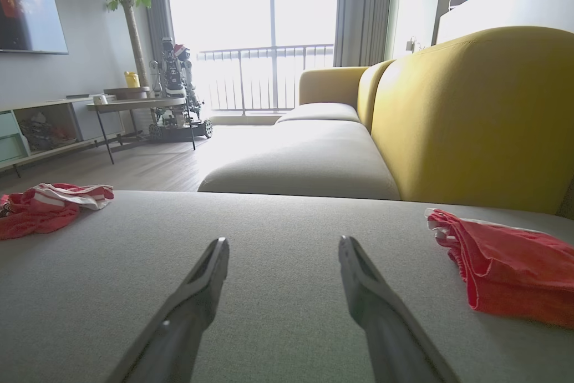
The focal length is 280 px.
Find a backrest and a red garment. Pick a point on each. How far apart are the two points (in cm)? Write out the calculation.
Backrest: pixel (487, 100), depth ≈ 48.1 cm
Red garment: pixel (36, 211), depth ≈ 42.9 cm
Difference in the image plane ≈ 78.7 cm
Depth difference = 48.1 - 42.9 = 5.2 cm
Total distance = sqrt(difference in the image plane^2 + depth difference^2) = sqrt(78.7^2 + 5.2^2) = 78.9 cm
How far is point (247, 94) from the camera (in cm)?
373.8
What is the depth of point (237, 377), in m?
0.215
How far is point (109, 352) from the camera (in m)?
0.239
